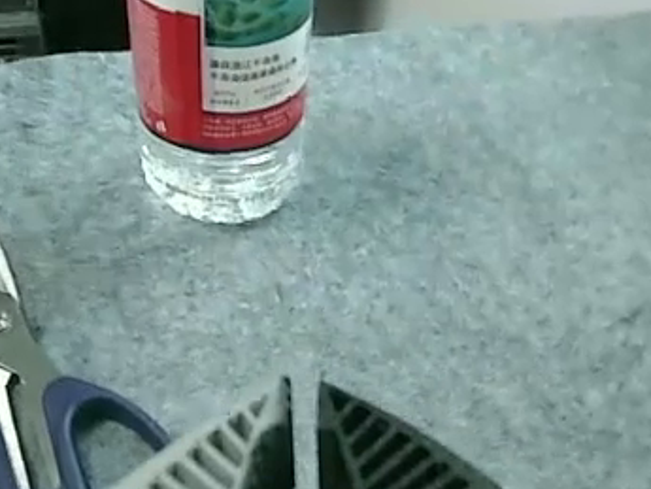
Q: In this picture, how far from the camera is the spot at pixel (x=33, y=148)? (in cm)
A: I'd estimate 24.8 cm.
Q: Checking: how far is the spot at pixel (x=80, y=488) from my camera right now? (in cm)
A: I'd estimate 18.1 cm.
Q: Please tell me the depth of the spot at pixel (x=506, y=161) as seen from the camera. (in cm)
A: Approximately 27.8 cm.
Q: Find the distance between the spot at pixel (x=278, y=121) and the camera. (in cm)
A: The camera is 22.7 cm from the spot at pixel (x=278, y=121).
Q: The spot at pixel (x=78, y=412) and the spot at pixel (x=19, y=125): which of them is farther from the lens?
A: The spot at pixel (x=19, y=125).
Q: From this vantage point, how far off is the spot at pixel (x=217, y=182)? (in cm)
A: Depth: 23.3 cm.
